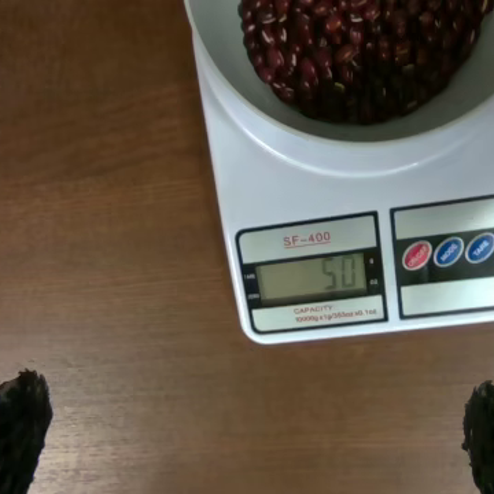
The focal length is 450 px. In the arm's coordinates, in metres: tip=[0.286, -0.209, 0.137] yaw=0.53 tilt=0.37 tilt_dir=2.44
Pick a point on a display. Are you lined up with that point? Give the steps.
Display: at (324, 276)
Where the gripper would land: (295, 288)
Error right in the image ≈ 0.014 m
Error up in the image ≈ 0.006 m
Image right, in the arm's axes = (cos(yaw), sin(yaw)) = (cos(0.53), sin(0.53)) = (0.863, 0.506)
Image up, in the arm's axes = (-sin(yaw), cos(yaw)) = (-0.506, 0.863)
Move = error right × image right + error up × image up = 0.014 × (0.863, 0.506) + 0.006 × (-0.506, 0.863) = (0.009, 0.012) m
Target = tip + move = (0.286, -0.209) + (0.009, 0.012) = (0.295, -0.197) m
Length of the move = √(0.009² + 0.012²) = 0.015 m
Lined up (within 0.02 m)? 0.015 < 0.02, so yes
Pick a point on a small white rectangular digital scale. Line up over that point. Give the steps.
Small white rectangular digital scale: at (394, 247)
Where the gripper would land: (295, 288)
Error right in the image ≈ 0.046 m
Error up in the image ≈ 0.022 m
Image right, in the arm's axes = (cos(yaw), sin(yaw)) = (cos(0.53), sin(0.53)) = (0.863, 0.506)
Image up, in the arm's axes = (-sin(yaw), cos(yaw)) = (-0.506, 0.863)
Move = error right × image right + error up × image up = 0.046 × (0.863, 0.506) + 0.022 × (-0.506, 0.863) = (0.029, 0.042) m
Target = tip + move = (0.286, -0.209) + (0.029, 0.042) = (0.315, -0.167) m
Length of the move = √(0.029² + 0.042²) = 0.051 m
Lined up already (within 0.02 m)? 0.051 ≥ 0.02, so no
